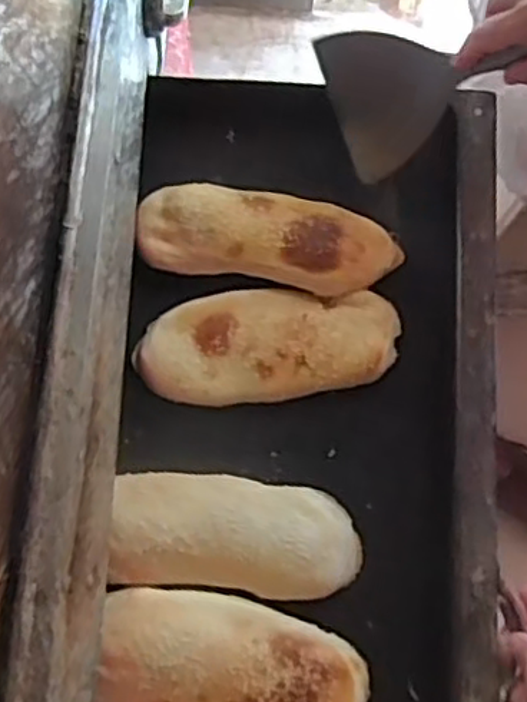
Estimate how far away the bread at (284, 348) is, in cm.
63.4
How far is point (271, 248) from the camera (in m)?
0.64
